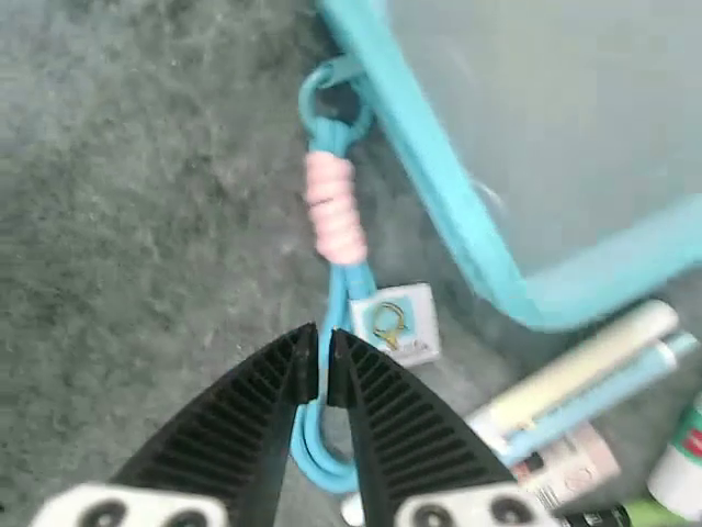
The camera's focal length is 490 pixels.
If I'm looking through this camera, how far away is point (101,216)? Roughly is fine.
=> Maybe 17 cm.
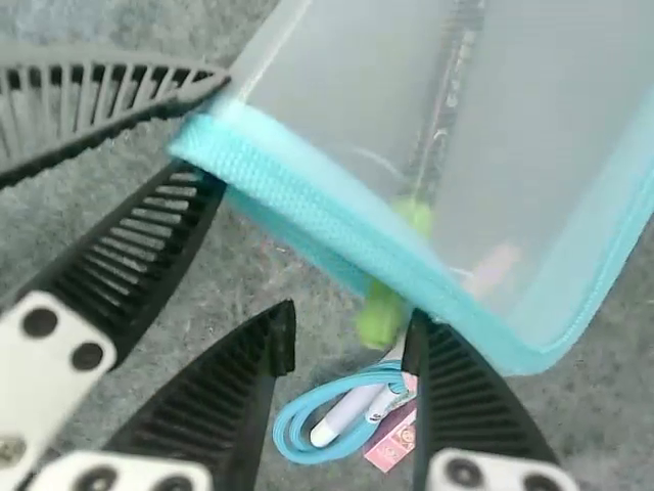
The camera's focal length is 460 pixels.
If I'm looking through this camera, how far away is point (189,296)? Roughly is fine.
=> Maybe 22 cm.
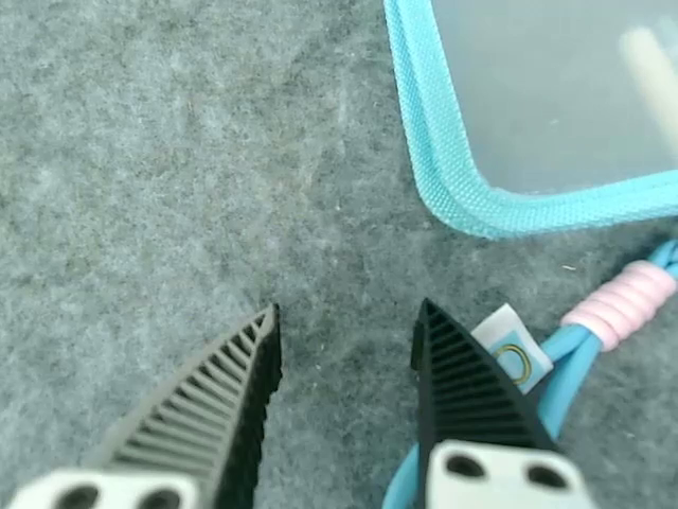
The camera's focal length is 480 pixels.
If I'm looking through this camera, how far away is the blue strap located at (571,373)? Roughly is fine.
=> Maybe 13 cm.
